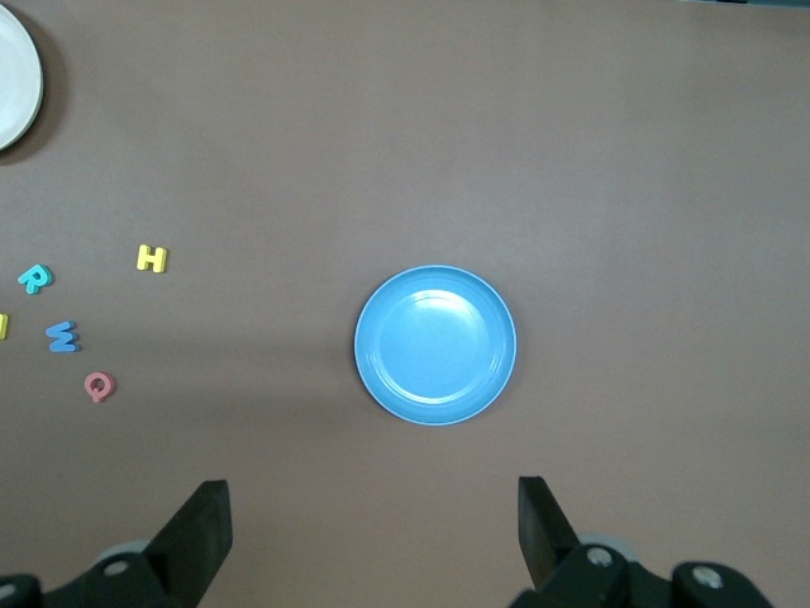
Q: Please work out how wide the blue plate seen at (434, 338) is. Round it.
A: 20 centimetres.
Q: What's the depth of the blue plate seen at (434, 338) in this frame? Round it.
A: 62 centimetres.
